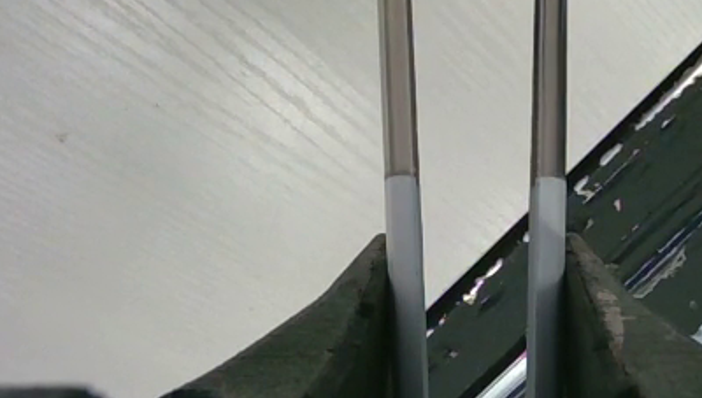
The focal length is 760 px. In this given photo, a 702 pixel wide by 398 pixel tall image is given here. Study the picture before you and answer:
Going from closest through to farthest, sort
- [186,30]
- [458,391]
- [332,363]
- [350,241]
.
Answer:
1. [332,363]
2. [186,30]
3. [350,241]
4. [458,391]

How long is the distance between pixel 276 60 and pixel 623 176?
146 mm

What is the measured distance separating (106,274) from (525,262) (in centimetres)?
15.9

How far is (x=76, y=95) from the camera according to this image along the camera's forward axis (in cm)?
25.3

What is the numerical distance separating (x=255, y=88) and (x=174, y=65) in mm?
26

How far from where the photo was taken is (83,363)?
0.31 metres

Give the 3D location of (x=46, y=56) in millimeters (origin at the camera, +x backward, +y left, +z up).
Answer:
(-245, 90, 43)

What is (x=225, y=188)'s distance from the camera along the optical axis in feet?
0.91

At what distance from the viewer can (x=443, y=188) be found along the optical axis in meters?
0.29

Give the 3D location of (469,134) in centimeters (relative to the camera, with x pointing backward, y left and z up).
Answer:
(-27.8, -4.4, 2.4)

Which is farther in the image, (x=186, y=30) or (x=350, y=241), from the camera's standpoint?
(x=350, y=241)

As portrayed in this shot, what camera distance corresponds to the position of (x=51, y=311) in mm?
294

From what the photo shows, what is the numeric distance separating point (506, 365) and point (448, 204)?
0.09 m

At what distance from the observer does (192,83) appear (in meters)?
0.26

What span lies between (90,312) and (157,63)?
10.0cm

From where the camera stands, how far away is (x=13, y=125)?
0.838ft

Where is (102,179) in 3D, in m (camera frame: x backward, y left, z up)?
(-0.269, 0.080, 0.007)

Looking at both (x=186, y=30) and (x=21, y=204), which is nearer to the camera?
(x=186, y=30)

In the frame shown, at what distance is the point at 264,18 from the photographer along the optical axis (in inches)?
9.69

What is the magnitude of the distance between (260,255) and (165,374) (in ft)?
0.21

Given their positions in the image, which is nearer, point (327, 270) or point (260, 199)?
point (260, 199)

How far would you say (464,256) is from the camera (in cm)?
30.8

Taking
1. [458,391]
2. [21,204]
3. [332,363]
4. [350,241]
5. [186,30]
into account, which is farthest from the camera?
[458,391]
